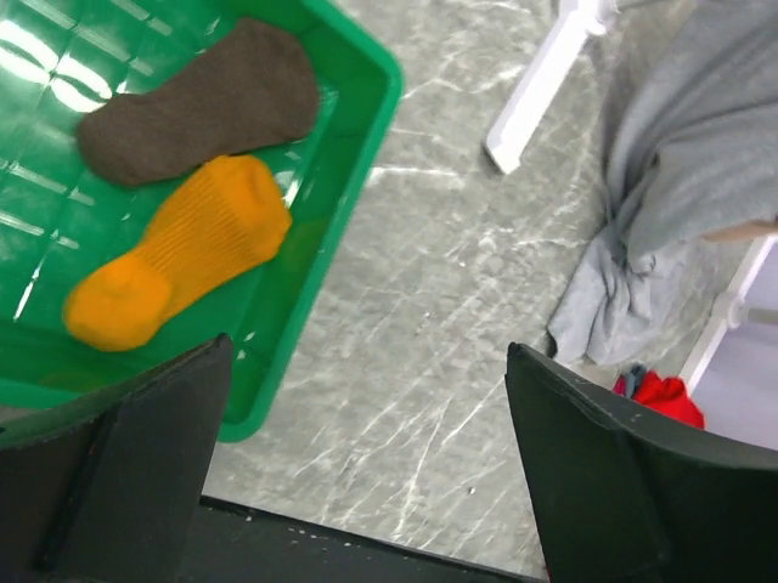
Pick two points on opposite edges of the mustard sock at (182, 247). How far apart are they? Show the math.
True span ≈ 13.7 cm
Edge pixels: (67, 326), (276, 185)
Span in the image = √((276 − 67)² + (326 − 185)²) = 252 px
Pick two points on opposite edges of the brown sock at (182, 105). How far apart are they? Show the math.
True span ≈ 13.6 cm
Edge pixels: (78, 138), (310, 66)
Span in the image = √((310 − 78)² + (138 − 66)²) = 243 px
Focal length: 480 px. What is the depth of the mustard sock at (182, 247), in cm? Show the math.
Distance = focal length × true span / span in the image = 480 × 13.7 / 252 = 26.1 cm
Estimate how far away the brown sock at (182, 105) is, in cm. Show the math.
Distance = focal length × true span / span in the image = 480 × 13.6 / 243 = 26.9 cm
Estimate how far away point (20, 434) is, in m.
0.075
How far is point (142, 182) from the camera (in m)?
0.264
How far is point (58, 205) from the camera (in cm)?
25.2
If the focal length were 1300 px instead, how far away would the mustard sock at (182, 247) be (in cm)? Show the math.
Distance = focal length × true span / span in the image = 1300 × 13.7 / 252 = 70.7 cm
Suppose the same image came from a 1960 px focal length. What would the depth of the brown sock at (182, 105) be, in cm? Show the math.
Distance = focal length × true span / span in the image = 1960 × 13.6 / 243 = 109.7 cm
